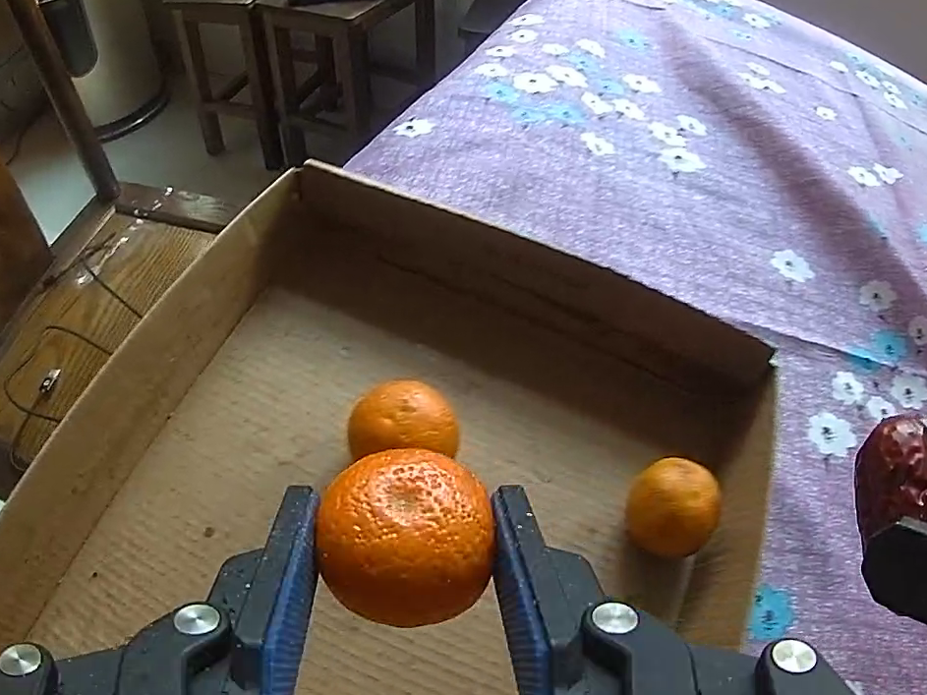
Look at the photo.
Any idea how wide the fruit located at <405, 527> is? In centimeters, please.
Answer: 3.2
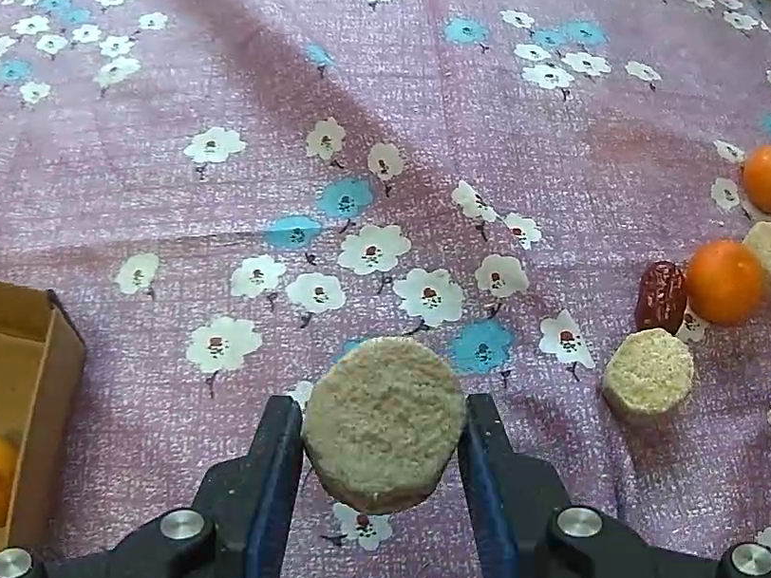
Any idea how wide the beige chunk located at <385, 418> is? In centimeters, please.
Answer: 2.8
